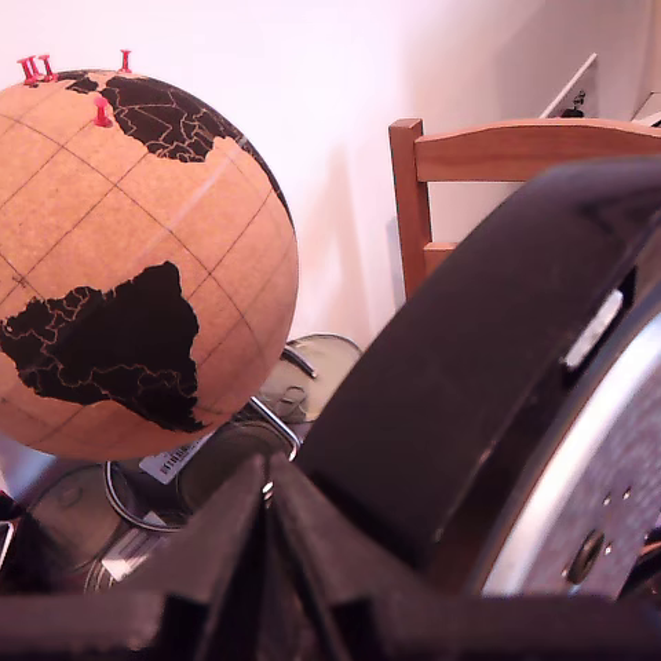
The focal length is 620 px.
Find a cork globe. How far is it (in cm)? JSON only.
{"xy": [92, 262], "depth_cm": 30.2}
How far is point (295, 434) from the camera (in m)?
0.502
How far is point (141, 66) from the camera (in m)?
0.549
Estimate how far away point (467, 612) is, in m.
0.055
